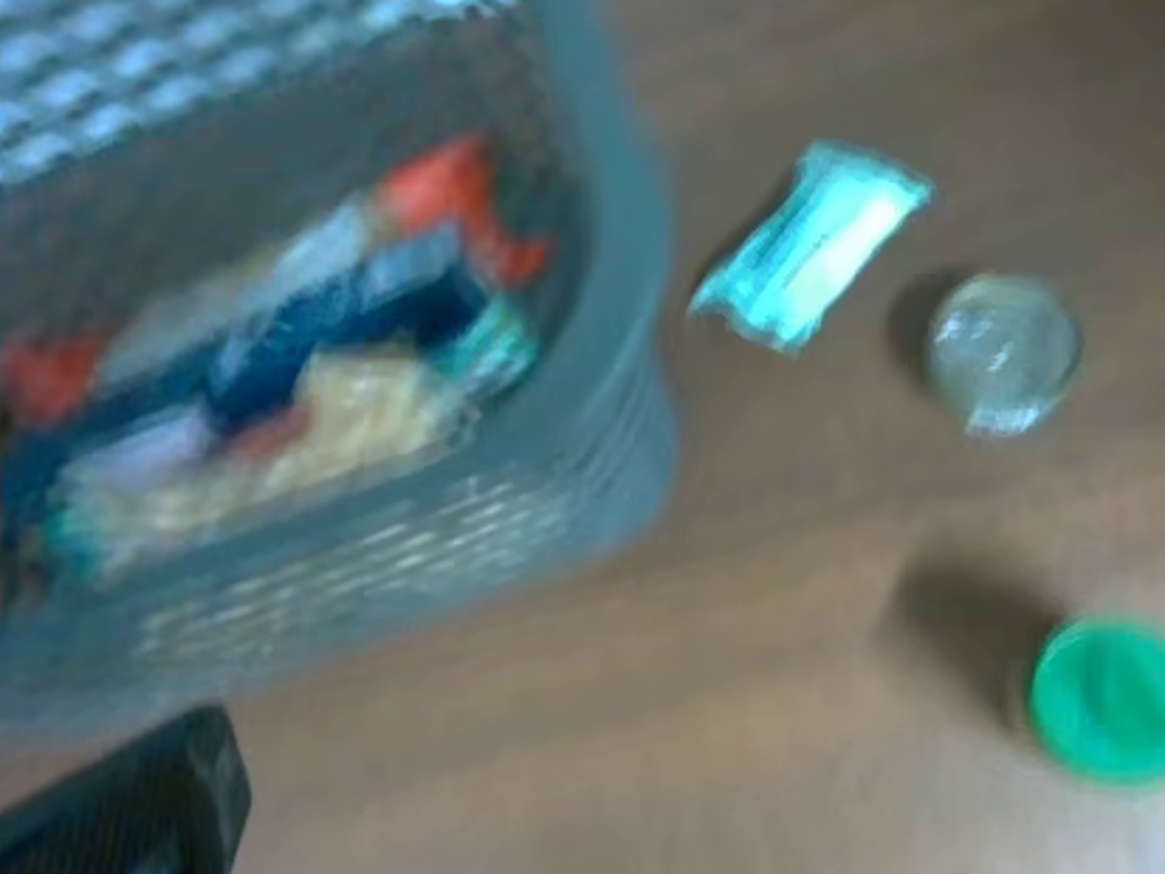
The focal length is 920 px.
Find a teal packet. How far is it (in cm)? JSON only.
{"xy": [810, 249], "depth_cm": 49.5}
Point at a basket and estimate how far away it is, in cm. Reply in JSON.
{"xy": [133, 83], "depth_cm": 41.0}
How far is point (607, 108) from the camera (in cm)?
24.8
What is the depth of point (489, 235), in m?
0.513
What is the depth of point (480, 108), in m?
0.481
